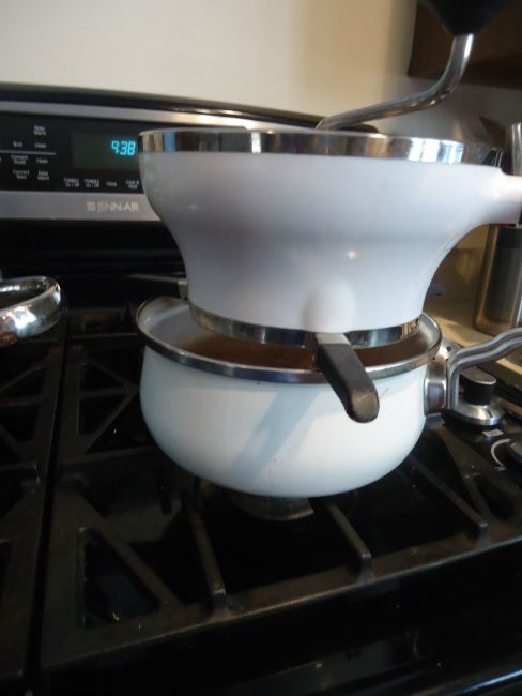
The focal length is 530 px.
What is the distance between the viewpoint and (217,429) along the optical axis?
294mm

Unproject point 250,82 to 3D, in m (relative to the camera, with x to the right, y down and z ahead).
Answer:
(-0.01, -0.36, 0.72)

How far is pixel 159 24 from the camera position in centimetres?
66

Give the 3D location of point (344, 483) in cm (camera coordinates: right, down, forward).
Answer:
(5, 8, 31)

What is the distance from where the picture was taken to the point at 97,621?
26 centimetres

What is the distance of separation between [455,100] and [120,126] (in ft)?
1.81

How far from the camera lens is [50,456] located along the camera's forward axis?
0.36m

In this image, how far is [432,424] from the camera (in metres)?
0.43

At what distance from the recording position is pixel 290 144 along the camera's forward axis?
0.75ft

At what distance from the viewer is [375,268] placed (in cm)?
27

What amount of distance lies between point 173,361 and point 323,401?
87mm

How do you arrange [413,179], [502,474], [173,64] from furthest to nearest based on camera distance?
[173,64], [502,474], [413,179]

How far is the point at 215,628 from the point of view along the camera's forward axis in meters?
0.24

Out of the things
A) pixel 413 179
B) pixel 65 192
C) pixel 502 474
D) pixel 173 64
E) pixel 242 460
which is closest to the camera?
pixel 413 179

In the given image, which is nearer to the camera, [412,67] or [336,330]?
[336,330]

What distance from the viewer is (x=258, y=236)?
256 millimetres

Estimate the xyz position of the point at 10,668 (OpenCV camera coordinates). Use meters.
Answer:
(-0.10, 0.13, 0.21)

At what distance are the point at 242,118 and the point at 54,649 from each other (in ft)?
1.74

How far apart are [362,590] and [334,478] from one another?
0.19 ft

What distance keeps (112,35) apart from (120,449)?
1.75 feet

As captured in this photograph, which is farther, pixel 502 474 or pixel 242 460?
pixel 502 474

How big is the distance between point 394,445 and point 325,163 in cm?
17
